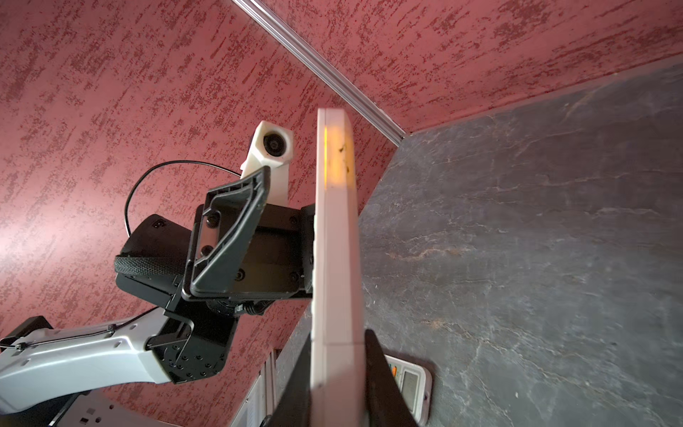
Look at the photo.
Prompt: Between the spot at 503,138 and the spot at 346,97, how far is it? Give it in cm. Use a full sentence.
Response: Going straight from the spot at 346,97 to the spot at 503,138 covers 44.4cm.

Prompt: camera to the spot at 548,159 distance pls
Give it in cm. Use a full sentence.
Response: From the viewpoint of this photo, the spot at 548,159 is 30.8cm away.

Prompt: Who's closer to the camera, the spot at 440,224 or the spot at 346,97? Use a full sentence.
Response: Between the spot at 440,224 and the spot at 346,97, the lens is nearest to the spot at 440,224.

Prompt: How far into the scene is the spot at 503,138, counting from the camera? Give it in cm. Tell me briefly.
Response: The spot at 503,138 lies at roughly 38.8cm from the camera.

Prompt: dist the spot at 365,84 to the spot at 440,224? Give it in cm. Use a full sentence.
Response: Measured point to point, the spot at 365,84 and the spot at 440,224 are 43.1cm apart.

